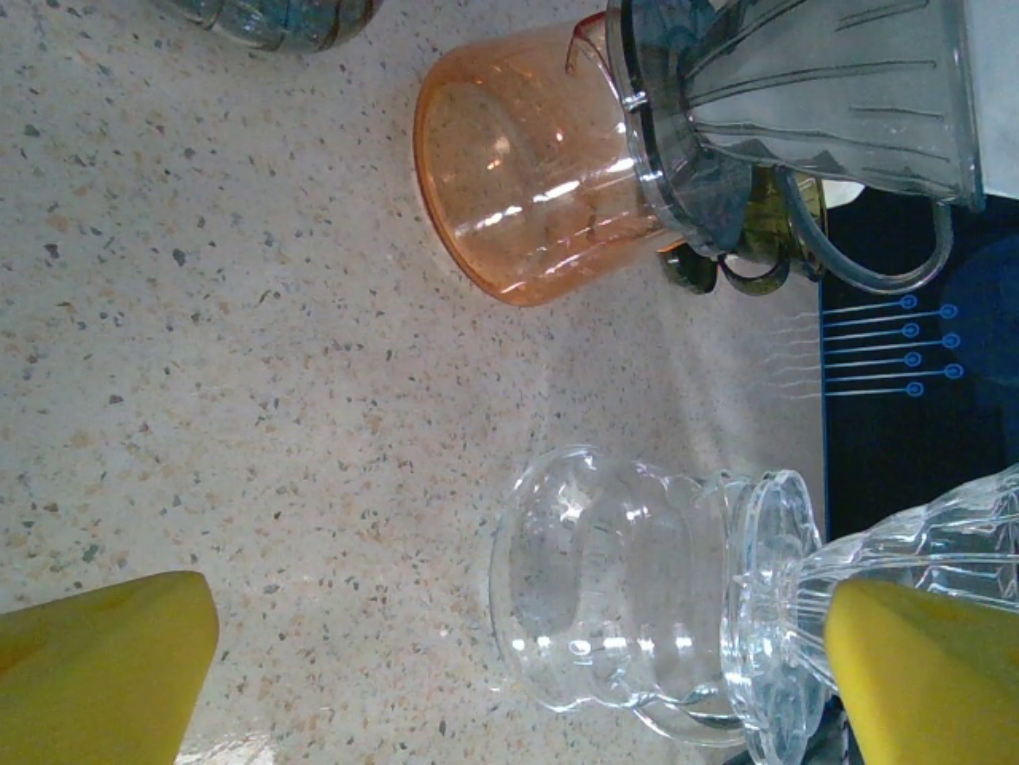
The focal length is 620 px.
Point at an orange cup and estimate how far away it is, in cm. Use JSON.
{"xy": [534, 176], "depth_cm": 20.3}
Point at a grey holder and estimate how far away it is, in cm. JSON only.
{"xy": [828, 80], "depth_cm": 15.2}
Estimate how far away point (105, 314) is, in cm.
14.5
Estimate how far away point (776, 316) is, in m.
0.601
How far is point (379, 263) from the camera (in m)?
0.213
